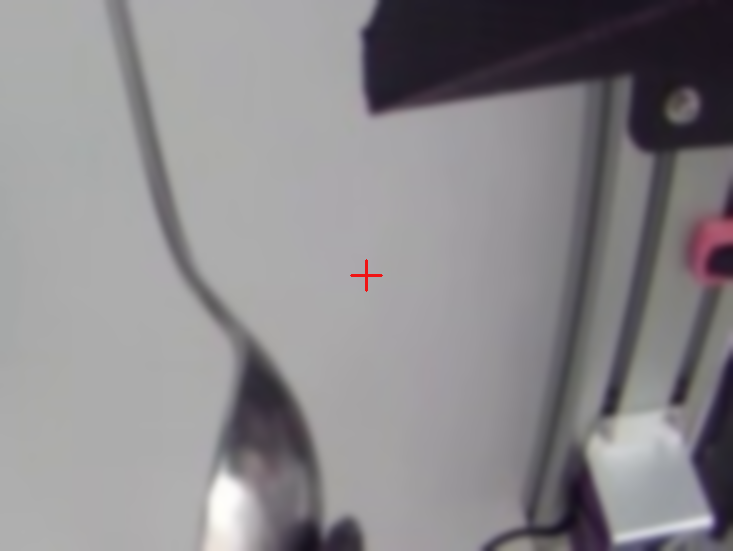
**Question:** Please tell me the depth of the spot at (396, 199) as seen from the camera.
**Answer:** approximately 36.7 centimetres

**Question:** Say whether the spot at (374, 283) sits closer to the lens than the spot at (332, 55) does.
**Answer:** no

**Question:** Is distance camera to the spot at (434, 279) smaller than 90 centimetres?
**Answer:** yes

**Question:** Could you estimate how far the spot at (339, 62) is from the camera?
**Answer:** approximately 32.2 centimetres

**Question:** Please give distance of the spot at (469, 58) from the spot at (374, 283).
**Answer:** approximately 31.1 centimetres

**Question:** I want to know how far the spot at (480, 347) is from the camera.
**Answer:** approximately 43.3 centimetres

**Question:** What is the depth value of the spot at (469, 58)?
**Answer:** approximately 8.6 centimetres

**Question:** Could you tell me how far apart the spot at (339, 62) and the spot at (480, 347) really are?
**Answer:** approximately 17.3 centimetres

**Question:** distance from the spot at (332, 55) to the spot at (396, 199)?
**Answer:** approximately 7.3 centimetres

